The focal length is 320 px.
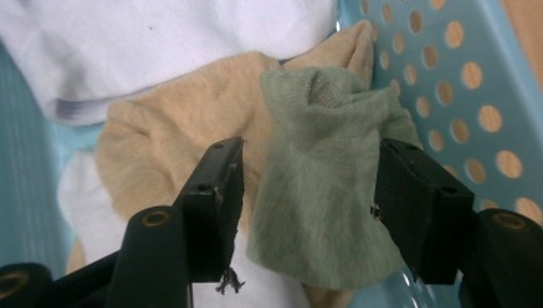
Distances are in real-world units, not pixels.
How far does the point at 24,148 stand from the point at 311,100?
0.491ft

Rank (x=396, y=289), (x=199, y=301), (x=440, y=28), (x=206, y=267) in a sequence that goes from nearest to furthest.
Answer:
(x=206, y=267), (x=440, y=28), (x=199, y=301), (x=396, y=289)

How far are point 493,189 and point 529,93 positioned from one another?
0.035 m

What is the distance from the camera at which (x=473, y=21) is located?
9.4 centimetres

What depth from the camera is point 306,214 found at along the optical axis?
0.121m

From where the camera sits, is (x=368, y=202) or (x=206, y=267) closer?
(x=206, y=267)

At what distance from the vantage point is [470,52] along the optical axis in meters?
0.099

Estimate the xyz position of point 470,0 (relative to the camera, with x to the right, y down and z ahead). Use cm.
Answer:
(6.0, -4.6, 9.3)

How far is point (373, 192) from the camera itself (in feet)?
0.408

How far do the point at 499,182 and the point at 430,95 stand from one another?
0.041 metres

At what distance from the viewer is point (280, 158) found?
131mm

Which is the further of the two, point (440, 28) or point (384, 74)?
point (384, 74)

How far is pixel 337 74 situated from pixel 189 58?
80 millimetres

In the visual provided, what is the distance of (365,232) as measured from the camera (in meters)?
0.122

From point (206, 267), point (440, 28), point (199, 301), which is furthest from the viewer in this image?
point (199, 301)

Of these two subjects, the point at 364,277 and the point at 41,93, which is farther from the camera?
the point at 41,93

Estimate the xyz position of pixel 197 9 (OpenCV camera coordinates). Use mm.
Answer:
(-39, -76, 168)

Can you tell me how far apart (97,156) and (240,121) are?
68 mm

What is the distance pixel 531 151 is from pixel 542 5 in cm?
15.4

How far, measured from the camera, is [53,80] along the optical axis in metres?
0.149

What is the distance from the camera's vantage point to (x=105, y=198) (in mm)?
142

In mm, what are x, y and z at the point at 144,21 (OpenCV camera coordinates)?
(-66, -69, 166)

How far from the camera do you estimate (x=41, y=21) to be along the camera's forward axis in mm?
161
